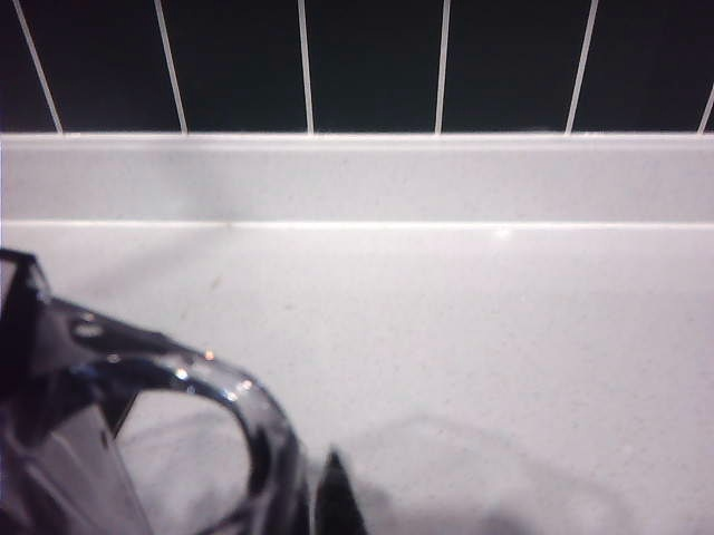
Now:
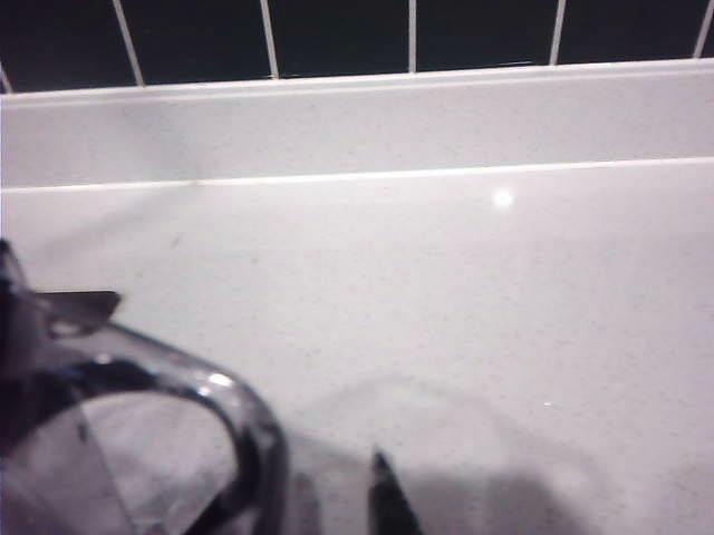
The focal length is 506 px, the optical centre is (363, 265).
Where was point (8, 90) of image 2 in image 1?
[59, 131]
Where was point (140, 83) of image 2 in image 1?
[184, 131]
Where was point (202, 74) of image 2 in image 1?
[243, 126]
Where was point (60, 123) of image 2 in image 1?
[108, 164]
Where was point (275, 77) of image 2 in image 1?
[310, 132]
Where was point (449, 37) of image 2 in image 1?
[473, 104]
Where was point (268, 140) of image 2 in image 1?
[300, 189]
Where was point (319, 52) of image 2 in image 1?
[353, 112]
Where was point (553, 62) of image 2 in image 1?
[569, 131]
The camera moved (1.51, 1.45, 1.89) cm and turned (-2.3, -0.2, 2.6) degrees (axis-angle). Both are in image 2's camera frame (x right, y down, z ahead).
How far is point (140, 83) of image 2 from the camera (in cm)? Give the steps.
Same point in image 1: (184, 131)
Lens distortion: small
Corrected for the turn = (184, 131) rotated by (2.3, 0.2, -2.6) degrees = (178, 118)
Parallax in x = 178 - 140 = 38 px
Pixels from centre = 178 - 363 = -185 px
Depth = (focal length × move right - pixels from centre × move ahead) / parallax = (506 × 1.51 - (-185) × 1.89) / 38 = (764.06 - (-349.65)) / 38 = 1113.71 / 38 = 29.3 cm
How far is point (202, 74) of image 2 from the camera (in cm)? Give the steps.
Same point in image 1: (243, 126)
Lens distortion: small
Corrected for the turn = (243, 126) rotated by (2.3, 0.2, -2.6) degrees = (237, 110)
Parallax in y = 110 - 74 = 36 px
Pixels from centre = 110 - 265 = -155 px
Depth = (focal length × move down - pixels from centre × move ahead) / parallax = (506 × 1.45 - (-155) × 1.89) / 36 = (733.7 - (-292.95)) / 36 = 1026.65 / 36 = 28.5 cm
